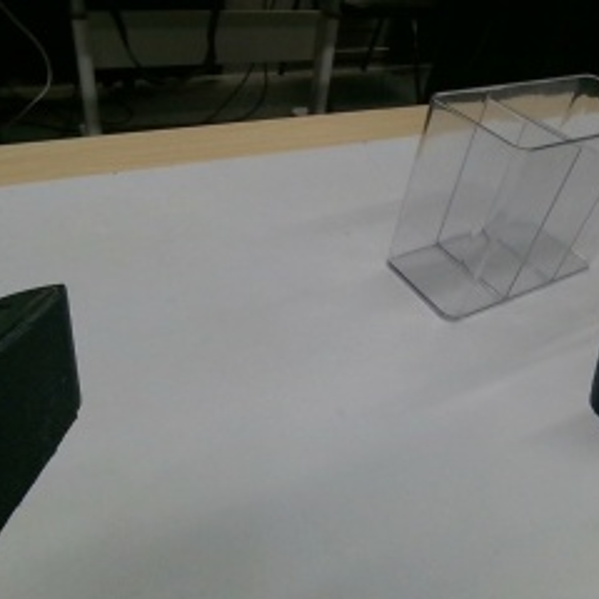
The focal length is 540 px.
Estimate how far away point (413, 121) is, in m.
0.535
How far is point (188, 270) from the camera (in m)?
0.300
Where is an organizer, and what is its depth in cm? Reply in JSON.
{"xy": [532, 163], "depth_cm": 23.2}
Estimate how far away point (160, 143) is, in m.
0.442
